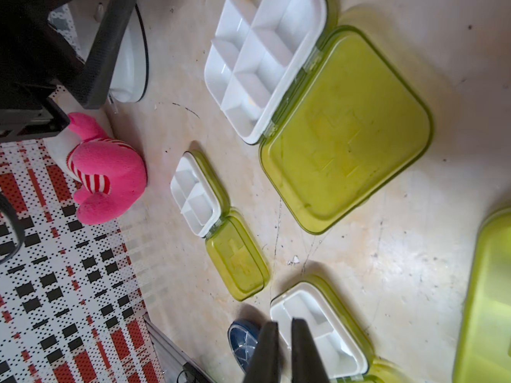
Is the pink plush at a distance of more than 0.2 meters from the gripper's fingertips, in a straight line?
yep
Relative to the photo, should the white tray located at <270, 29> be pushed down or up so it arrives at the pink plush?
down
To get the pink plush over to the green lid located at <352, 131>, would it have to go right or left in the image?
right
Moving 0.041 meters along the pointing direction, do the gripper's fingertips undershoot the green lid?
yep
In the wrist camera image, does the green lid need to be moved right or left to be at the white tray located at <270, 29>?
left
If the green lid were slid to the white tray located at <270, 29>, which way would it move in the image, down or up?
up
In this wrist-camera image, is the white tray located at <270, 29> farther from the camera than the pink plush or closer to it?
closer
